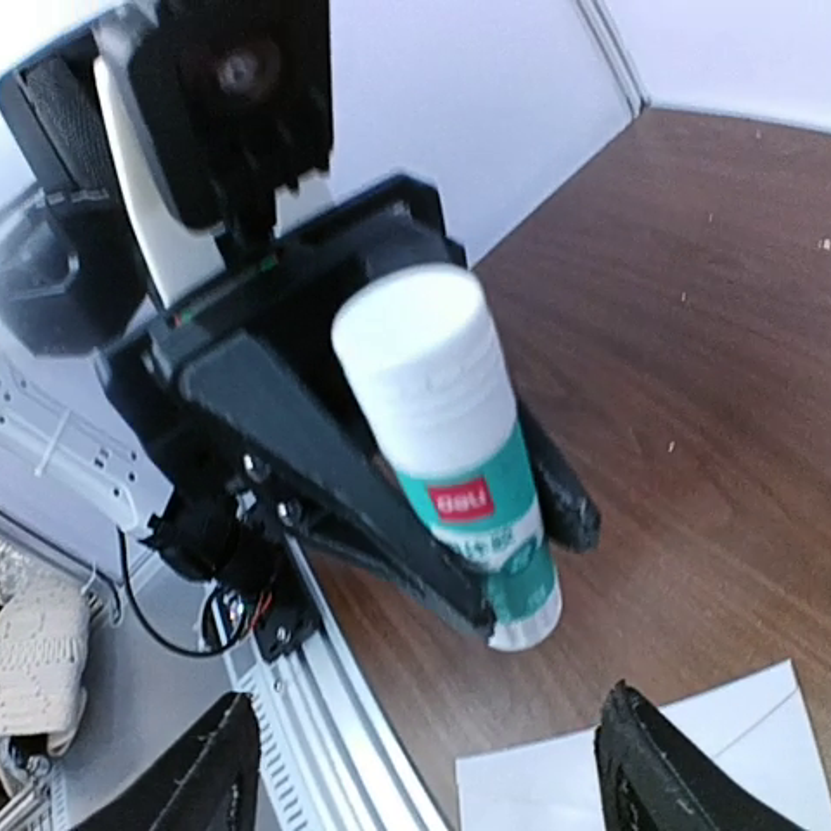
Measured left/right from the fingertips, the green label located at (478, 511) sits 0.9 cm to the right.
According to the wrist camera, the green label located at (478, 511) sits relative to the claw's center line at 3.1 cm up.
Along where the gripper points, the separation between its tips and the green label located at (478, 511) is 2.2 cm.
